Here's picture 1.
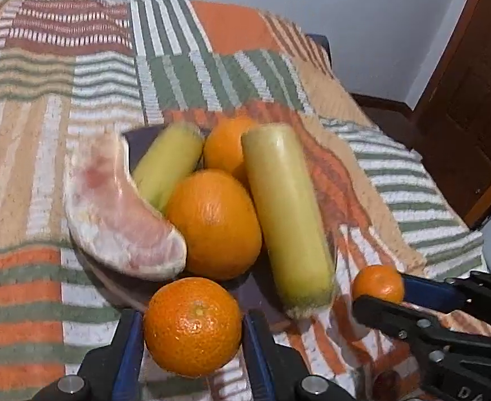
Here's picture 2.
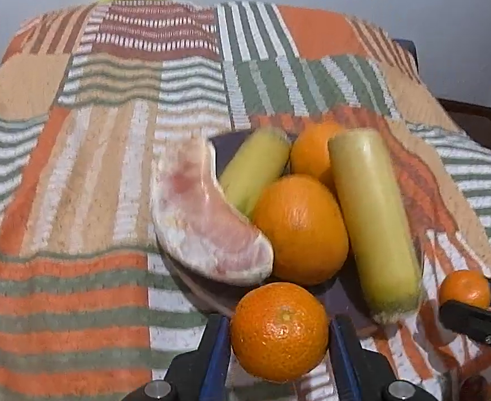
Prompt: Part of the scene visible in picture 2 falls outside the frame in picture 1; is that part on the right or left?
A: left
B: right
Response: A

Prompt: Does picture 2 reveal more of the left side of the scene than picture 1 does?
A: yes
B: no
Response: A

